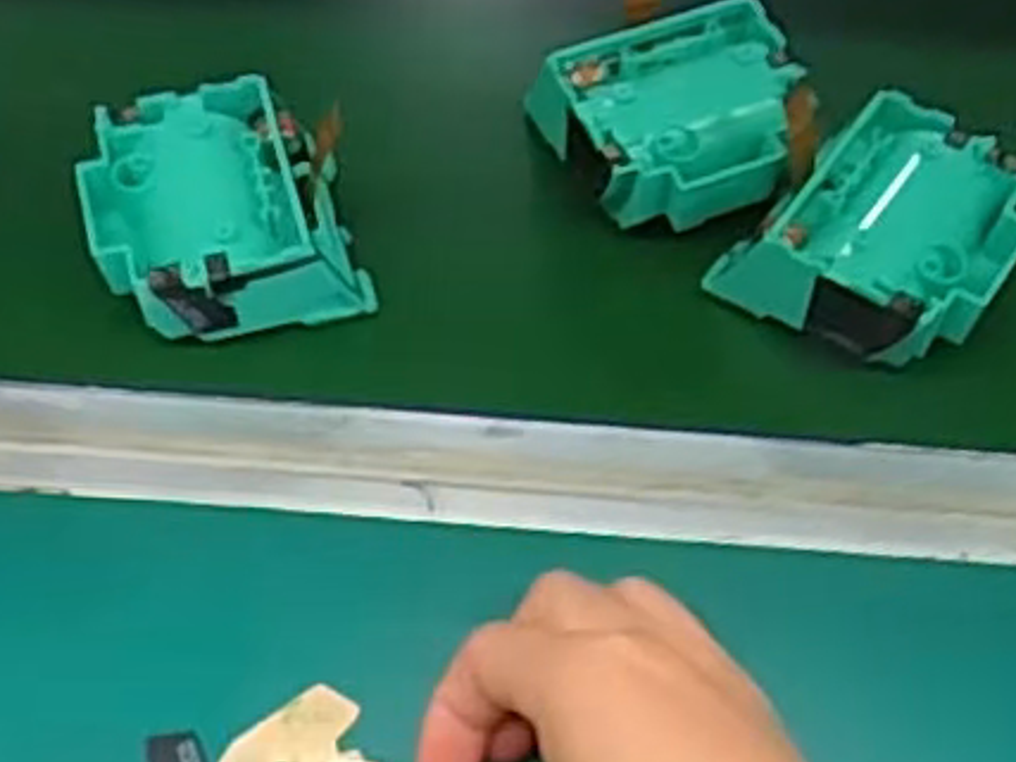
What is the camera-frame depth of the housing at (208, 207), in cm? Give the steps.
Edges: (82, 227), (336, 175)
True size across the view ≈ 8.0 cm
Size in the image = √((336 − 82)² + (227 − 175)²) = 259 px
Focal length ≈ 1490 px
Distance from the camera = focal length × true size / size in the image = 1490 × 8.0 / 259 = 46.0 cm
